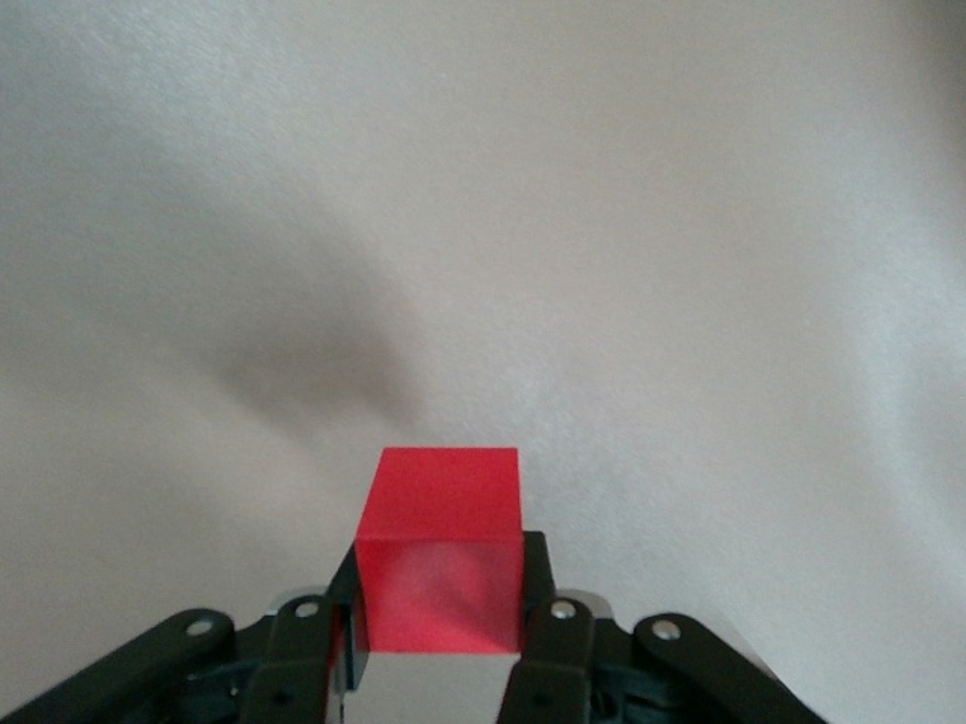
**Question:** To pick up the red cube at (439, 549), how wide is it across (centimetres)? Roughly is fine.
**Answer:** Just about 4 cm.

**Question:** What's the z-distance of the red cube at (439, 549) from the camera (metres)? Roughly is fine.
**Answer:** The depth is 0.12 m.

